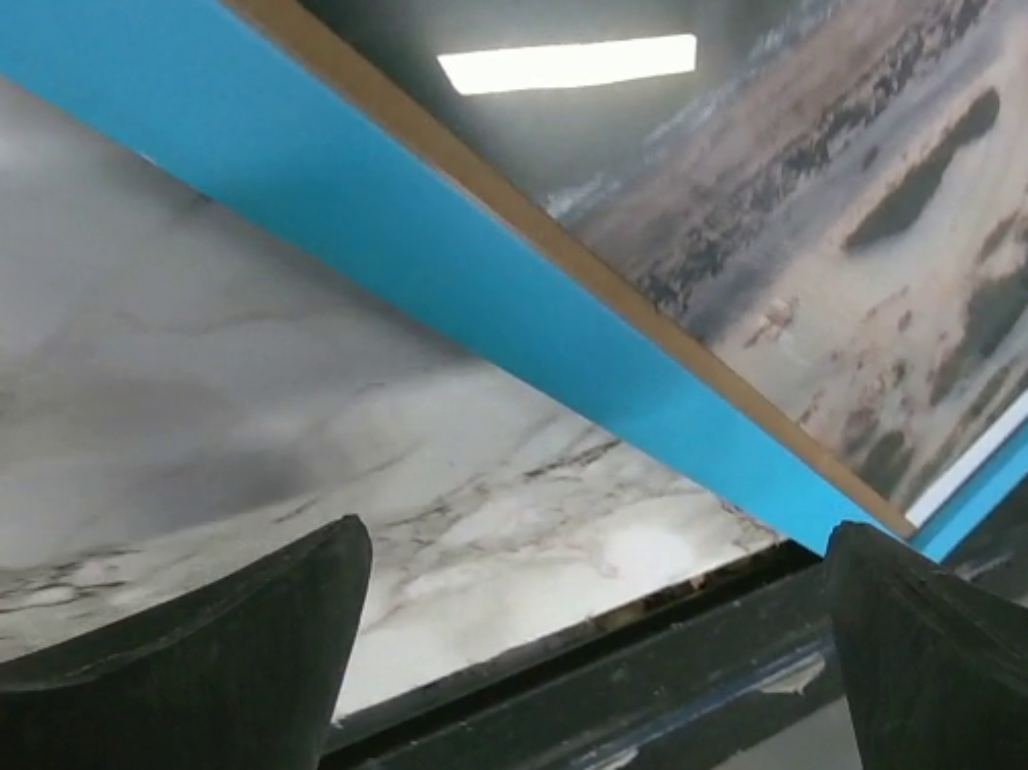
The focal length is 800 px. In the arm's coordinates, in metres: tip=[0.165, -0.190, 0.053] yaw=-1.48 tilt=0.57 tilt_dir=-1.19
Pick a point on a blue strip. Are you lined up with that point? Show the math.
Blue strip: pixel (102, 29)
Where the gripper would land: (509, 423)
Gap right in the image ≈ -0.046 m
Gap up in the image ≈ 0.090 m
Image right, in the arm's axes = (cos(yaw), sin(yaw)) = (cos(-1.48), sin(-1.48)) = (0.091, -0.996)
Image up, in the arm's axes = (-sin(yaw), cos(yaw)) = (0.996, 0.091)
Move = gap right · image right + gap up · image up = -0.046 · (0.091, -0.996) + 0.090 · (0.996, 0.091) = (0.085, 0.054) m
New position = tip + move = (0.165, -0.190) + (0.085, 0.054) = (0.250, -0.136) m
Distance to move = √(0.085² + 0.054²) = 0.101 m
Lined up (within 0.02 m)? 0.101 ≥ 0.02, so no
